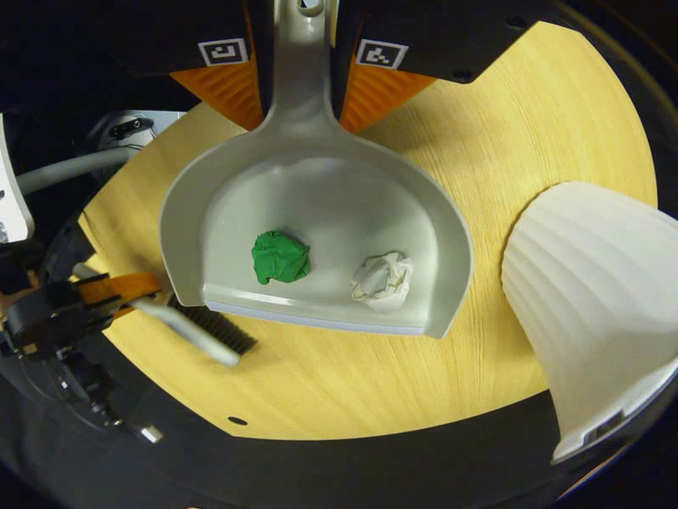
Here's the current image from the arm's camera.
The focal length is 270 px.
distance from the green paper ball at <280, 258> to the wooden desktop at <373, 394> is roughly 13.3 in
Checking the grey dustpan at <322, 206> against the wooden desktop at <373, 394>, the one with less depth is the grey dustpan.
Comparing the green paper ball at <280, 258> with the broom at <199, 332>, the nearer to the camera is the green paper ball.
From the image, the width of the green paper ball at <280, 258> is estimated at 1.5 in.
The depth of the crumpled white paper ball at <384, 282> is 6.5 in.
